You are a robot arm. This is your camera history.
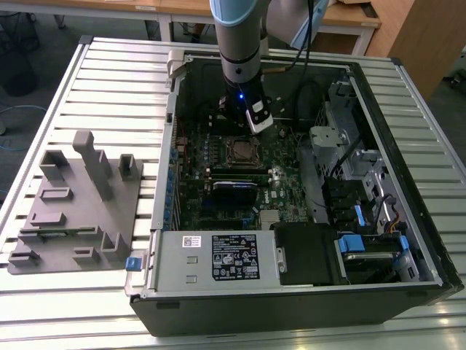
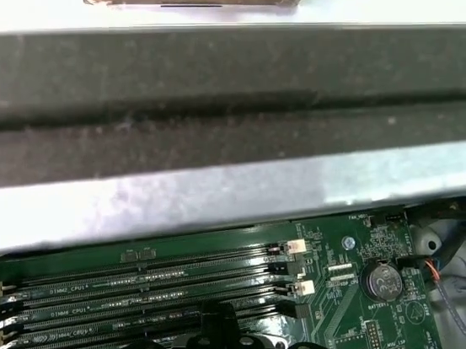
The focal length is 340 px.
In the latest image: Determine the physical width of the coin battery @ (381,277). 0.023 m wide.
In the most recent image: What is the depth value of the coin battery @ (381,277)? The camera is 0.184 m from the coin battery @ (381,277).
